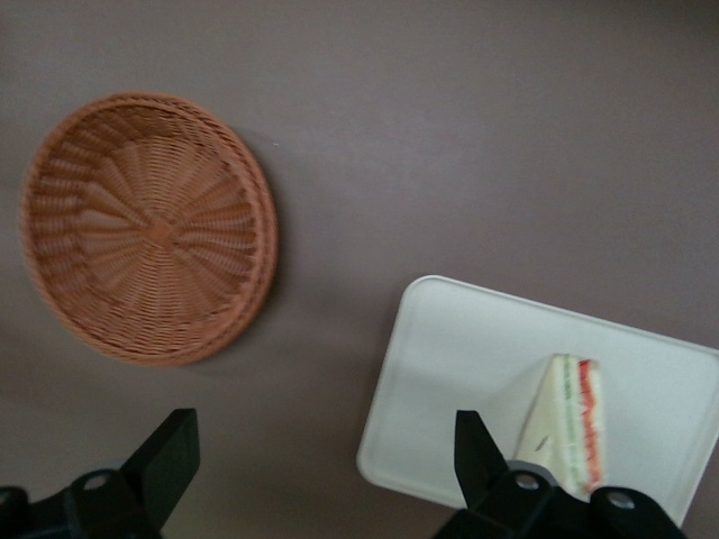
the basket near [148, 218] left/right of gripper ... left
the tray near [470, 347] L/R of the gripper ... right
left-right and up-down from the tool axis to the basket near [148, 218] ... left 23.2 centimetres, then up 6.1 centimetres
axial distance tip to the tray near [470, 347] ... 32.5 centimetres
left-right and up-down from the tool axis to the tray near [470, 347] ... right 13.7 centimetres, then down 8.5 centimetres
